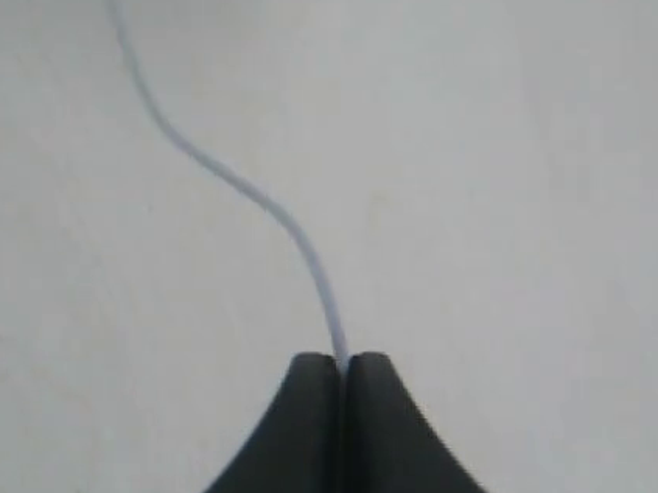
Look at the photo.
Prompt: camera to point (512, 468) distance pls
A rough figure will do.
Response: approx. 20 centimetres

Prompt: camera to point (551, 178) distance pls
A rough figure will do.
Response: approx. 19 centimetres

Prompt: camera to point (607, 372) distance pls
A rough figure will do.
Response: approx. 20 centimetres

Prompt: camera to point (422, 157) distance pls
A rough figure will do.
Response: approx. 18 centimetres

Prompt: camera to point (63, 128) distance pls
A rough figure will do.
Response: approx. 17 centimetres

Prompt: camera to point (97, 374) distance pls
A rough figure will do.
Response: approx. 18 centimetres

